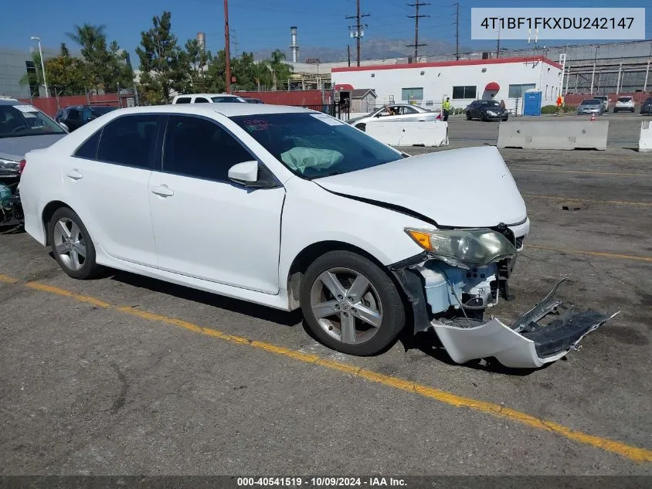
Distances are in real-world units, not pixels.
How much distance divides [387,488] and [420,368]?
1.15 meters

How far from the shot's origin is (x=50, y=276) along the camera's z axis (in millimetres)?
5729

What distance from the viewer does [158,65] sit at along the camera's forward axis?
148 ft

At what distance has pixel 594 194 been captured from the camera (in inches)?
381

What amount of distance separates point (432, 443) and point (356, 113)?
1624 inches

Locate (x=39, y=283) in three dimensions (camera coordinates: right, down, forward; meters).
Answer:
(-2.82, 0.39, 5.51)

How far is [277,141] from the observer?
422cm

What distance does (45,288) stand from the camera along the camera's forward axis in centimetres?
537

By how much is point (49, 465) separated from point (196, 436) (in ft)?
2.37

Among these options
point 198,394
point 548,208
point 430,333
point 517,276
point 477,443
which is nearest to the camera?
point 477,443

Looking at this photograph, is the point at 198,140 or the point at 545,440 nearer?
the point at 545,440

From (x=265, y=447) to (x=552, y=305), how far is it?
2.41 meters

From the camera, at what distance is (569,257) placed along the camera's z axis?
595 cm

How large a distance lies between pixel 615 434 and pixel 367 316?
1.52 metres

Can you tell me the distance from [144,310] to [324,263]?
1.92m

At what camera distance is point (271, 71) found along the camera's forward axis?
67.2 m

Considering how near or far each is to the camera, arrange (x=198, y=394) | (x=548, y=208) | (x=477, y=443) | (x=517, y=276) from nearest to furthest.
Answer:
(x=477, y=443)
(x=198, y=394)
(x=517, y=276)
(x=548, y=208)

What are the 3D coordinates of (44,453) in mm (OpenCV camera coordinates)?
(-1452, 1076, 2894)

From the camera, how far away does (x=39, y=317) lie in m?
4.68

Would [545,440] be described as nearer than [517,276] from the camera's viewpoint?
Yes

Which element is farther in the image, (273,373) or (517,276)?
(517,276)

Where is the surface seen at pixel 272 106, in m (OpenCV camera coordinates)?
(-0.48, -1.23, 5.03)

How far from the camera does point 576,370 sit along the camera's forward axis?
3.56 m
